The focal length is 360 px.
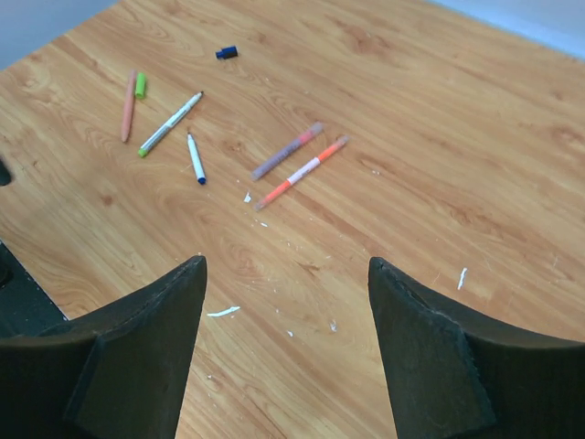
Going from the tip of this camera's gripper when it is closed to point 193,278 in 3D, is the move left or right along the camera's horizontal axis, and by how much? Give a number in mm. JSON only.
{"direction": "left", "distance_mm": 28}

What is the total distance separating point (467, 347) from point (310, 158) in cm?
40.1

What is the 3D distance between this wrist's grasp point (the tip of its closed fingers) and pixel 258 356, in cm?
22.5

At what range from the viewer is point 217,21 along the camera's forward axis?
1.978 ft

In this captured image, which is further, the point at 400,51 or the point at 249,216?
the point at 400,51

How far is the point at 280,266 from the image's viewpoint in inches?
15.13

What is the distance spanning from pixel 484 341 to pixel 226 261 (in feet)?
1.129

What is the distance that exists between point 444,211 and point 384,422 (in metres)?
0.231

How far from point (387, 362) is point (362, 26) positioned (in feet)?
1.936

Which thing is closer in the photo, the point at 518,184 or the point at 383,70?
the point at 518,184

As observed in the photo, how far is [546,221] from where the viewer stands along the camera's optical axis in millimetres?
396

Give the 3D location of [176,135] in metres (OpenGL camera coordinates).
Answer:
(-0.153, 0.110, -0.481)

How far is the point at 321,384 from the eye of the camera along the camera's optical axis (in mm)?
327

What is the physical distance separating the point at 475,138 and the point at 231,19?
43.8cm

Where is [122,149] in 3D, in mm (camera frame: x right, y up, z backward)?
(-224, 91, -474)

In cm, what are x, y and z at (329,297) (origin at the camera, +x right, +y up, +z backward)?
(4.1, -8.3, -36.6)

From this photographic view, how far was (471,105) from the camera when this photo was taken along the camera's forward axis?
485 mm

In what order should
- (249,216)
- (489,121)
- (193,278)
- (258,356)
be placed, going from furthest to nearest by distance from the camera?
(489,121), (249,216), (258,356), (193,278)

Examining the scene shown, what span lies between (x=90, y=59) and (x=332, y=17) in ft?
1.318

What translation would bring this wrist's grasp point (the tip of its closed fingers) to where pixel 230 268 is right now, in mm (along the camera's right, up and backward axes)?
(-58, -36, -237)

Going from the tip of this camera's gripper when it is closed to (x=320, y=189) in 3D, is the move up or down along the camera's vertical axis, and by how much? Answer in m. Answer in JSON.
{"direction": "up", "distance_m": 0.053}

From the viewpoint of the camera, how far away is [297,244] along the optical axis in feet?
1.300

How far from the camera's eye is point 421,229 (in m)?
0.398

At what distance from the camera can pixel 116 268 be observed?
1.285 ft

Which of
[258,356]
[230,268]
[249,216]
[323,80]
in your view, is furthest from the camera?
[323,80]

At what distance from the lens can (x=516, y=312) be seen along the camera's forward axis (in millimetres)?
350

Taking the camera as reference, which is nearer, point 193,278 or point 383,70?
point 193,278
